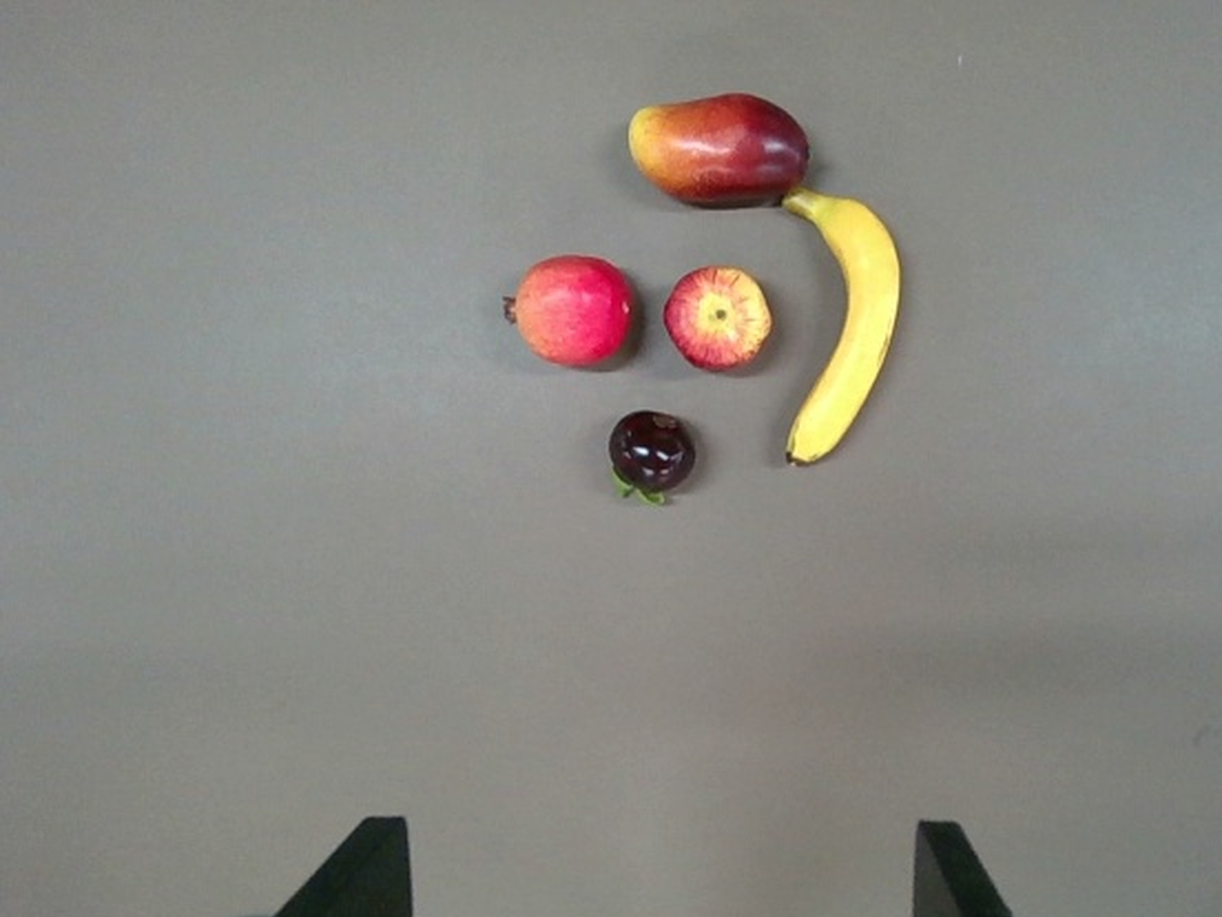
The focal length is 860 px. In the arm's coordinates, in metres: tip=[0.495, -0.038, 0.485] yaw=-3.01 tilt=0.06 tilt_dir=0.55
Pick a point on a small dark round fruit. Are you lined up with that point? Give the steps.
Small dark round fruit: at (651, 444)
Where the gripper would land: (737, 550)
Offset right in the picture ~ -0.056 m
Offset up in the picture ~ 0.081 m
Picture right, in the arm's axes = (cos(yaw), sin(yaw)) = (cos(-3.01), sin(-3.01)) = (-0.991, -0.131)
Picture up, in the arm's axes = (-sin(yaw), cos(yaw)) = (0.131, -0.991)
Move = offset right * picture right + offset up * picture up = -0.056 * (-0.991, -0.131) + 0.081 * (0.131, -0.991) = (0.066, -0.073) m
Goal = tip + move = (0.495, -0.038) + (0.066, -0.073) = (0.561, -0.111) m
Length of the move = sqrt(0.066**2 + (-0.073)**2) = 0.098 m
Lined up (within 0.02 m)? 0.098 >= 0.02, so no
